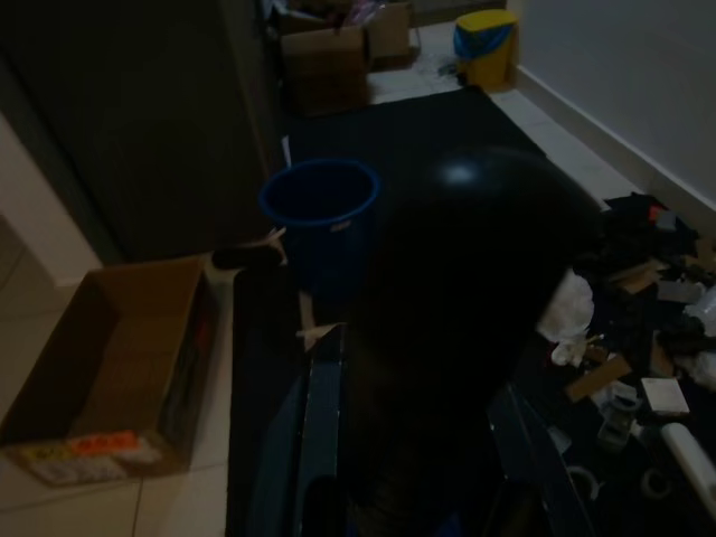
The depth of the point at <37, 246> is 106 cm.
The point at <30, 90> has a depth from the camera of 94 cm.
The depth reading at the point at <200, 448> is 88 cm.
